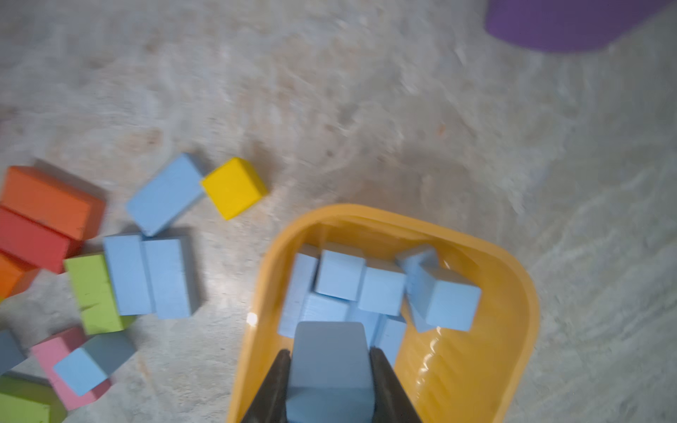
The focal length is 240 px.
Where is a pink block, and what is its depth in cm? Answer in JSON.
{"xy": [50, 351], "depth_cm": 19.6}
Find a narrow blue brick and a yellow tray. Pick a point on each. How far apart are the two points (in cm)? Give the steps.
Narrow blue brick: pixel (172, 191), depth ≈ 17.6 cm
Yellow tray: pixel (459, 371), depth ≈ 18.2 cm
Difference in the image plane ≈ 25.1 cm
Depth difference = 18.2 - 17.6 = 0.6 cm
Distance = √(difference in the image plane² + depth difference²) = √(25.1² + 0.6²) = 25.1 cm
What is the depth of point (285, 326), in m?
0.174
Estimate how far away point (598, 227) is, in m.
0.195
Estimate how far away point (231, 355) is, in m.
0.212
